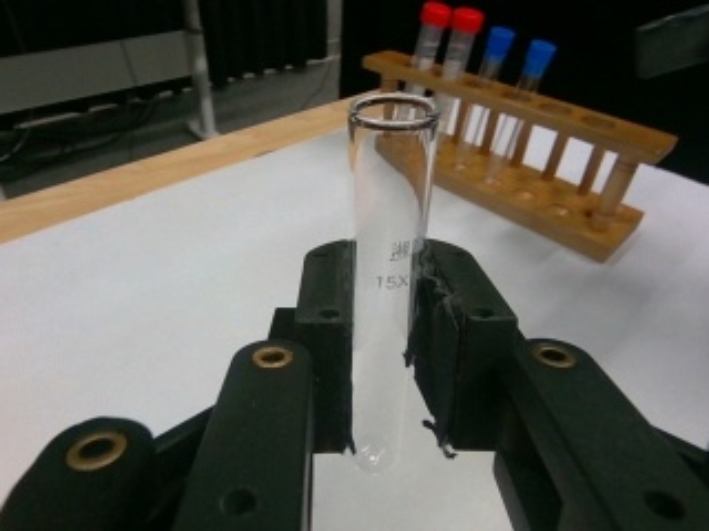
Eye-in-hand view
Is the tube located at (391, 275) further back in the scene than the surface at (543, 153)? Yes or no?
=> No.
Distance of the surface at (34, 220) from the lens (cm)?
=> 37.7 centimeters.
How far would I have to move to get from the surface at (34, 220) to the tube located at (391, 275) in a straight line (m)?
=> 0.402 meters.
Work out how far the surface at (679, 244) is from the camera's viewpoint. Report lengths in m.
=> 0.370 meters.
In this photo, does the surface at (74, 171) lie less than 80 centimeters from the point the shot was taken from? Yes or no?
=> No.
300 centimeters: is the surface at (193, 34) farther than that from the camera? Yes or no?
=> No.
